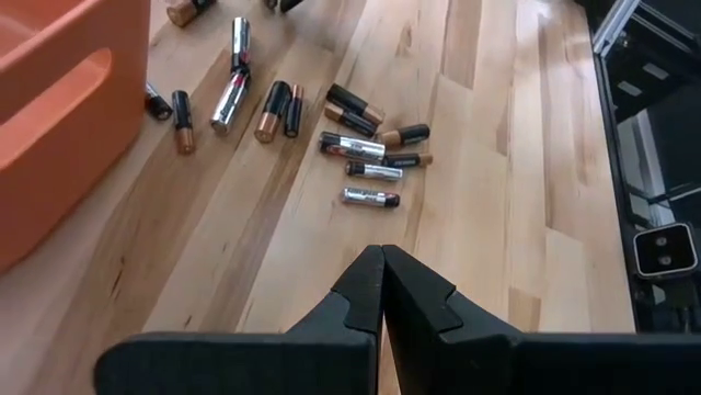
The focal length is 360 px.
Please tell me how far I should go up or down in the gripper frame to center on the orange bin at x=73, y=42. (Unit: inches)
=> 2.5in up
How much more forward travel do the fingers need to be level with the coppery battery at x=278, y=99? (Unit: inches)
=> 6.7in
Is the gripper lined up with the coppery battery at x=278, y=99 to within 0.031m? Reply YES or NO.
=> NO
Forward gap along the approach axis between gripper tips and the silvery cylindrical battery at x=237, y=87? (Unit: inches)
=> 6.6in
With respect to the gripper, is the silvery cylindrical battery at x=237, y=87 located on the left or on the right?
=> Left
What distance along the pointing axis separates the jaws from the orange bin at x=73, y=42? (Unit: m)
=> 0.027m
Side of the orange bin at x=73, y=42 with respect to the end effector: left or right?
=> Left
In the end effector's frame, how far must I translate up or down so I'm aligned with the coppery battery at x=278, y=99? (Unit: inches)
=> 1.4in up
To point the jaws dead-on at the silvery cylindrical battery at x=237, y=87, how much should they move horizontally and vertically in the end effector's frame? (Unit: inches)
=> 3.7in to the left, 1.8in up
